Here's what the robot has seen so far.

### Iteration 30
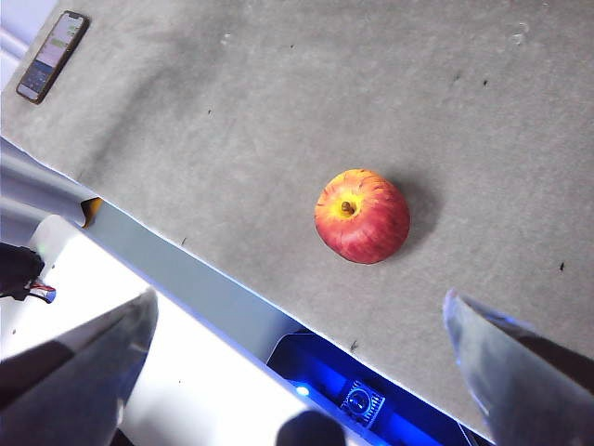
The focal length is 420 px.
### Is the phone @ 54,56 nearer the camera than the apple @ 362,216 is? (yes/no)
no

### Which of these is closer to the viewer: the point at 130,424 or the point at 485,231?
the point at 485,231

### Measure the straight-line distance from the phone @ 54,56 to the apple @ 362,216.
~637 mm


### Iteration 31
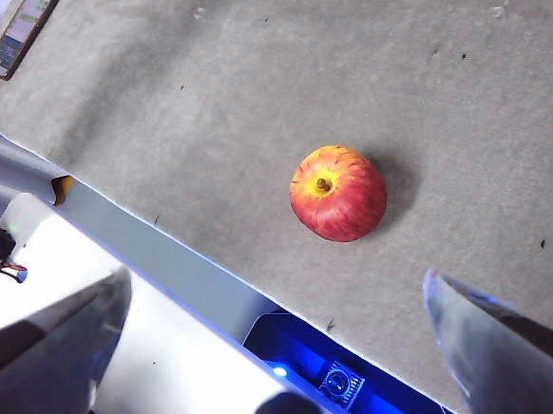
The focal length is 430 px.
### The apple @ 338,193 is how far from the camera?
~300 mm

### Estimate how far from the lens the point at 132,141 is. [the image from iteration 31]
~505 mm


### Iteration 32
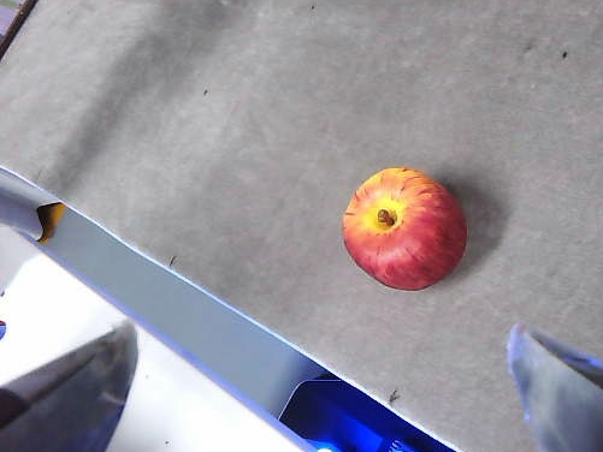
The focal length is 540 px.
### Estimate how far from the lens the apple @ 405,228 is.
~296 mm


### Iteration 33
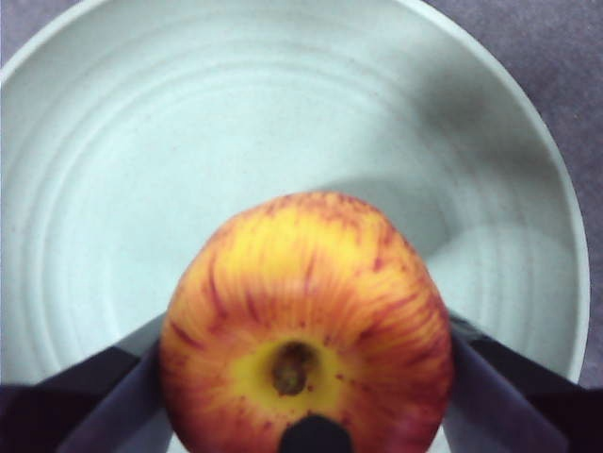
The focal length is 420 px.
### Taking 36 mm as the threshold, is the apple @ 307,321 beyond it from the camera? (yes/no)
yes


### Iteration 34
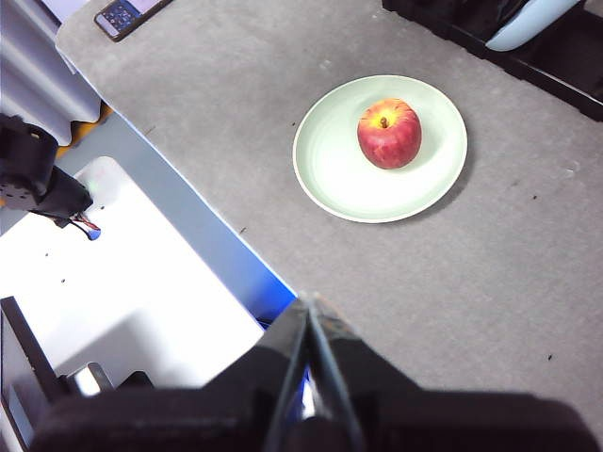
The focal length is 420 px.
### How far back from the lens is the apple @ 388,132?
~447 mm


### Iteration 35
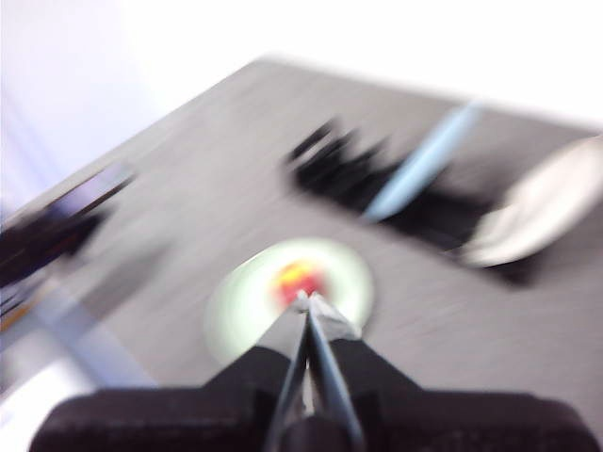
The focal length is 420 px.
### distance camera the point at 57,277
~676 mm

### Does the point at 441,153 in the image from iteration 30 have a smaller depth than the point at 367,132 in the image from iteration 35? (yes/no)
yes

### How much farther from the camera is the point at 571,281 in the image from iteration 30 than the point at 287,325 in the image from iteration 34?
181 mm

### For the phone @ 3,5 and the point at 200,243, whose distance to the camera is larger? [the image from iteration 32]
the phone @ 3,5

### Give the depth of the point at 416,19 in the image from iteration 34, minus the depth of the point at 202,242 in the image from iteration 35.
-109 mm

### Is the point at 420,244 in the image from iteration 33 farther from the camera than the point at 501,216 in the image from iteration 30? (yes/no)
no

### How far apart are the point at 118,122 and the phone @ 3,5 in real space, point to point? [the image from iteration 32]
~308 mm

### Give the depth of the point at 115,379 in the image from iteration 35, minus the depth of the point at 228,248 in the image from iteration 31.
136 mm

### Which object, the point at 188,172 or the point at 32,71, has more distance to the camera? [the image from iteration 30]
the point at 32,71

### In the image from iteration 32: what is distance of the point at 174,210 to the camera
~472 mm

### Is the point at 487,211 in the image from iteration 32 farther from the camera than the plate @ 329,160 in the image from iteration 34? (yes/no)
no

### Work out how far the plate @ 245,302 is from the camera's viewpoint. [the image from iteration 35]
~594 mm

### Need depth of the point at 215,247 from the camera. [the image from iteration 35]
~677 mm

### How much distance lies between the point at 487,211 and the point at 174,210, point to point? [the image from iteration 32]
~262 mm

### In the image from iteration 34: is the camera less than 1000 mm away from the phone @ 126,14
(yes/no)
yes

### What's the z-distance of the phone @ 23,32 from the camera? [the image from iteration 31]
~675 mm

